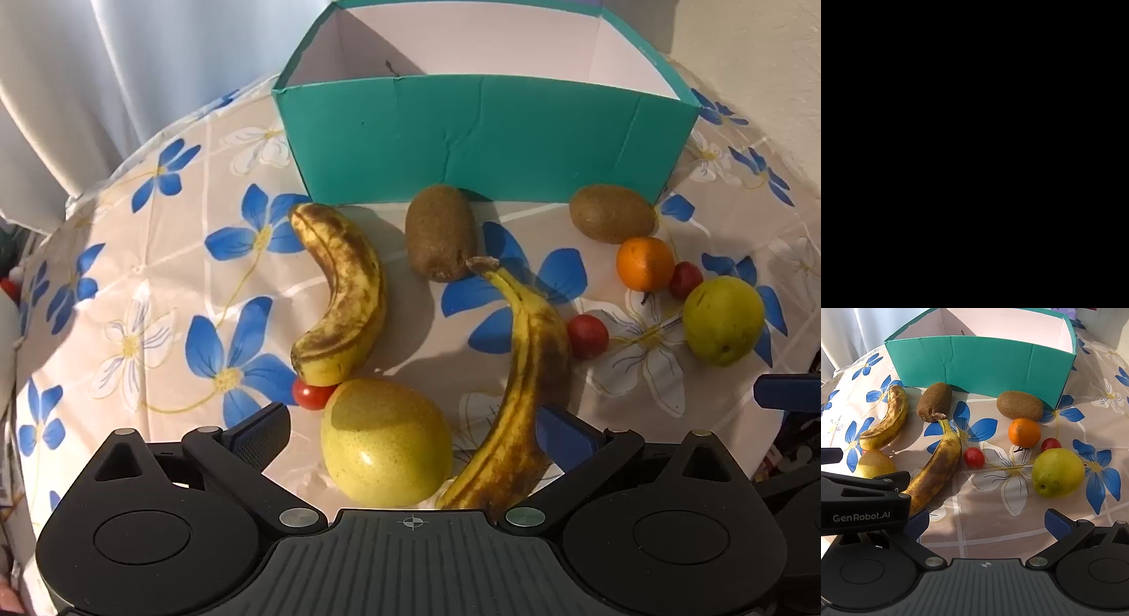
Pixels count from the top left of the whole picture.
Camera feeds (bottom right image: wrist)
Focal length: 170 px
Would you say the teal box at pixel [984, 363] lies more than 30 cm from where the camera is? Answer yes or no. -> No
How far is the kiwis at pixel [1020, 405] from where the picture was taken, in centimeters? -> 22.4 cm
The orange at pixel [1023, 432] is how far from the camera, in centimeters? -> 20.5 cm
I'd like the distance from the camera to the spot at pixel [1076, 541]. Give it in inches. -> 2.5 in
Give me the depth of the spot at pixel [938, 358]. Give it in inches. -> 8.9 in
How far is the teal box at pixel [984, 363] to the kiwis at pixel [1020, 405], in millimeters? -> 77 mm
